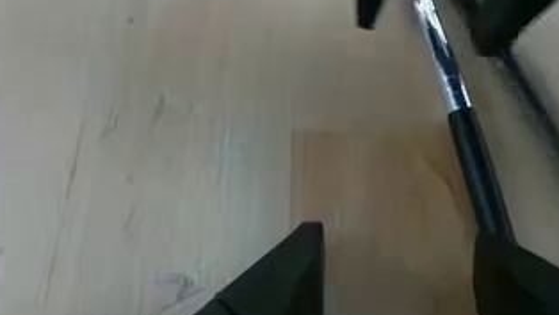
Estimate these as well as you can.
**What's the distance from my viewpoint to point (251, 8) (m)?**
0.132 m

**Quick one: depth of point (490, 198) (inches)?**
4.5 in

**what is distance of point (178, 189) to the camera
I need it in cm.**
11.4 cm

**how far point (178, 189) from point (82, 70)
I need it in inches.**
1.3 in

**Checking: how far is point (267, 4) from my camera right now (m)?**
0.133 m

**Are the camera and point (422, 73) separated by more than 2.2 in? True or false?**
true

